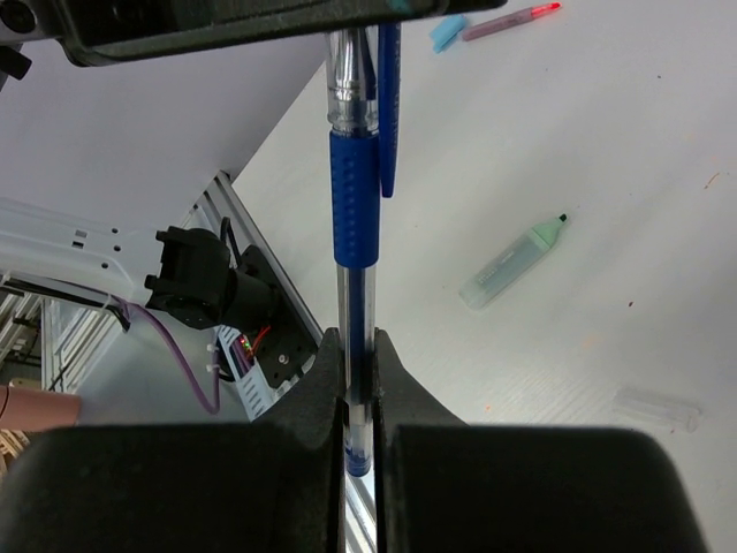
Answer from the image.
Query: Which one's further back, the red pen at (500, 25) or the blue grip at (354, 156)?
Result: The red pen.
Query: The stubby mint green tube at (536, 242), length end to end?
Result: 102mm.
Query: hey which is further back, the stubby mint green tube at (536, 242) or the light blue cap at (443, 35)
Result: The light blue cap.
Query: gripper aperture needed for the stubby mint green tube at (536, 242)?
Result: 23mm.
